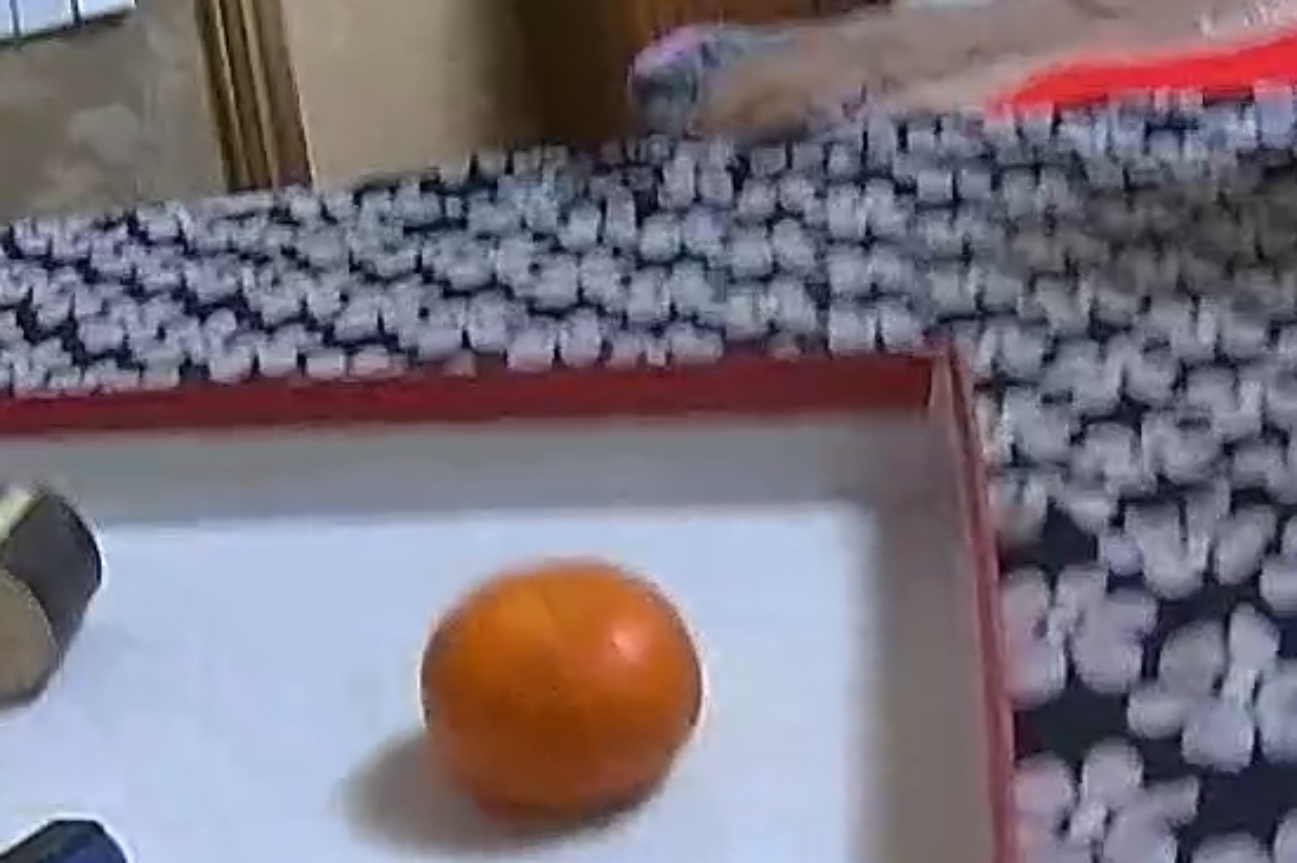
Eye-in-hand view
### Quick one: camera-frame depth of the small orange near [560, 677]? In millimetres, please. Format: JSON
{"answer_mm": 271}

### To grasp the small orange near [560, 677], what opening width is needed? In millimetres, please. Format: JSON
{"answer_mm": 45}

